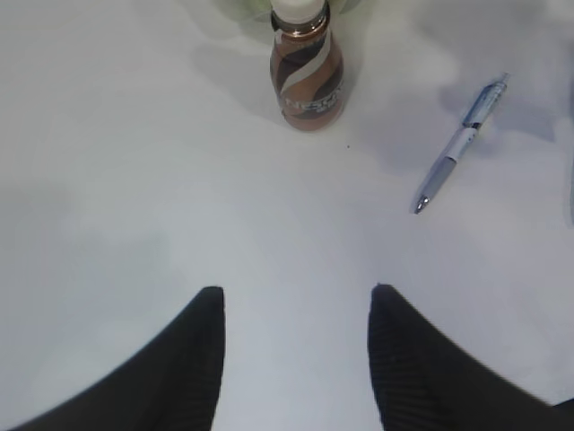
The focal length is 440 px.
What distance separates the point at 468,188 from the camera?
378 millimetres

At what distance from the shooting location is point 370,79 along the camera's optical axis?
0.41m

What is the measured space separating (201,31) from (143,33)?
5.9 cm

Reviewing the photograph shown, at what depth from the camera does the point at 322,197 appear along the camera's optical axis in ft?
1.28

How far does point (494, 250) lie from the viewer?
1.198ft

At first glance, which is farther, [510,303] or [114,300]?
[114,300]

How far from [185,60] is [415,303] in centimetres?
31.0

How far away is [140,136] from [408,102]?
252 millimetres

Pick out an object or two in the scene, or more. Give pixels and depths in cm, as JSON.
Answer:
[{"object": "coffee bottle", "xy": [308, 76], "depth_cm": 31.2}]

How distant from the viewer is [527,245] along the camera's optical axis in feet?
1.19

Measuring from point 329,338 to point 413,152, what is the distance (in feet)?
0.58

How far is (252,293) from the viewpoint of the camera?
0.38m

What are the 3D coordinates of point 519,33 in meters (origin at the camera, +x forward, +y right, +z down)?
(0.404, 0.210, -0.152)

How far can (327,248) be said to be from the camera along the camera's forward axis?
0.38m

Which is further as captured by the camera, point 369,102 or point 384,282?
point 369,102

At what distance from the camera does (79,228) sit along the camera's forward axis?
0.41 m

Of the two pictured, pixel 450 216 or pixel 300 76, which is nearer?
pixel 300 76

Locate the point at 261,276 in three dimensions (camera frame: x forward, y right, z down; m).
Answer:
(0.380, -0.023, 0.065)
